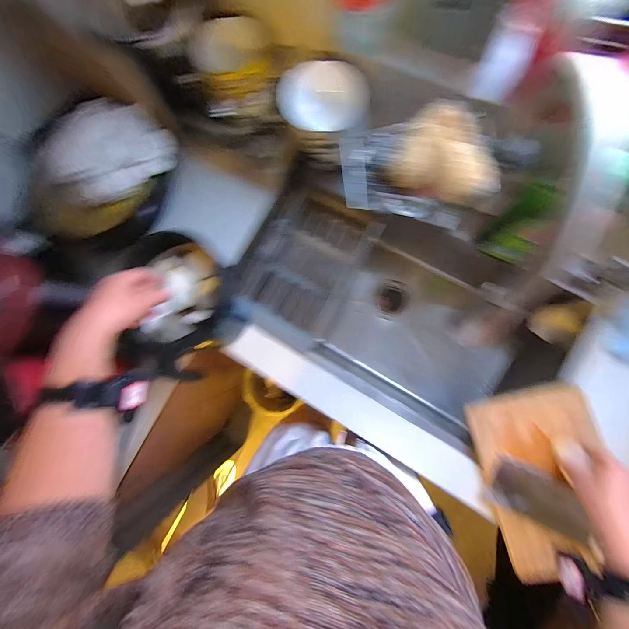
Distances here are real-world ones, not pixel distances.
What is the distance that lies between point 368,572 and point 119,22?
0.83 m

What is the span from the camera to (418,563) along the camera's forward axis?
0.22m

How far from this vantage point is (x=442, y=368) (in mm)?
703

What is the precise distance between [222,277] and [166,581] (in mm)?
495

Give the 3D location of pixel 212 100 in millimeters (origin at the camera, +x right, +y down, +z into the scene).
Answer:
(-186, -391, 490)

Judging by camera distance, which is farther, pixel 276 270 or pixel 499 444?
pixel 276 270

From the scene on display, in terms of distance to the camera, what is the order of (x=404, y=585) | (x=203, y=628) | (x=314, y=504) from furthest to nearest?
(x=314, y=504)
(x=404, y=585)
(x=203, y=628)

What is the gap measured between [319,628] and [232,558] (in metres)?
0.07

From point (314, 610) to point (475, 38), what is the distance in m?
0.67

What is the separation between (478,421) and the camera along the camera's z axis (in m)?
0.51

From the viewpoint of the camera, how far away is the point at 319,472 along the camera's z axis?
0.32 m

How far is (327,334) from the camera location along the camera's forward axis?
722 millimetres

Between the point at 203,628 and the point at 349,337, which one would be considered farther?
the point at 349,337

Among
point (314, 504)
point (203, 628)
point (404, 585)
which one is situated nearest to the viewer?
point (203, 628)

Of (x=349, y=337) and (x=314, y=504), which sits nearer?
(x=314, y=504)

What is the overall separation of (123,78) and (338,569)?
0.80 metres

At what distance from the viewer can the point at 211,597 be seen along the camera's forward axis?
0.17m

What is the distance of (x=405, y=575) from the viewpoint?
0.20 metres

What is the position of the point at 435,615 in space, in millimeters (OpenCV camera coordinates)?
(81, 200, 178)

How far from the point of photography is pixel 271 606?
17.0cm

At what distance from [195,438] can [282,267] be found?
79.3cm

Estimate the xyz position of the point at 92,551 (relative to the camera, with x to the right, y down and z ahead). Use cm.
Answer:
(-21.5, 22.9, 26.0)

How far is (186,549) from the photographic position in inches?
8.15
